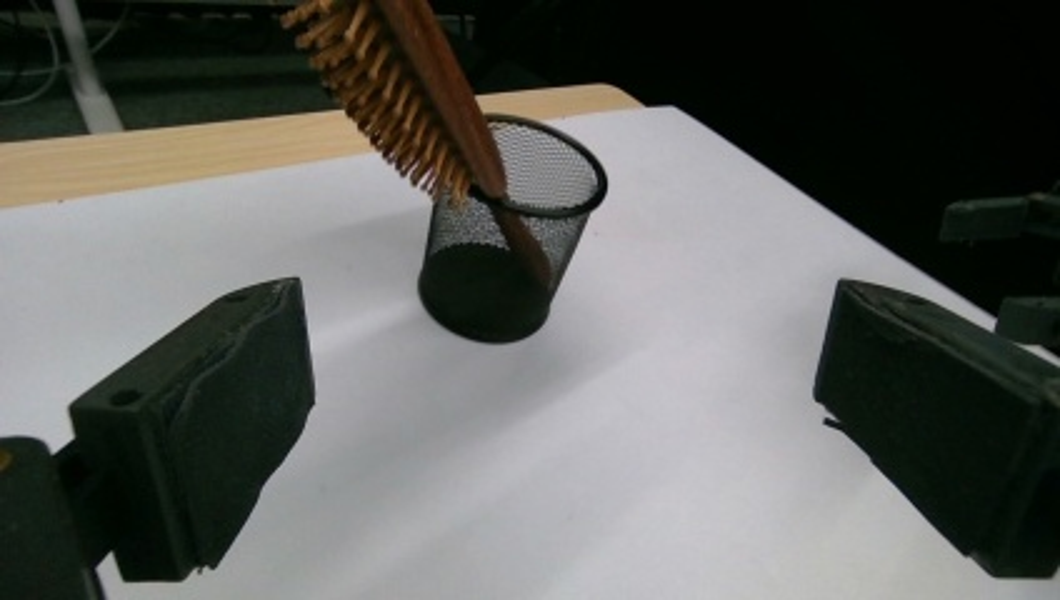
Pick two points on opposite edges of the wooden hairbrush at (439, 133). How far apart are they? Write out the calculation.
Real size ≈ 4.0 cm
Opposite edges: (393, 166), (479, 106)
Size in the image = √((479 - 393)² + (166 - 106)²) = 105 px
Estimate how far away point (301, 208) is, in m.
0.353
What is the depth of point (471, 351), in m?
0.308
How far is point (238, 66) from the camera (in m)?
1.675
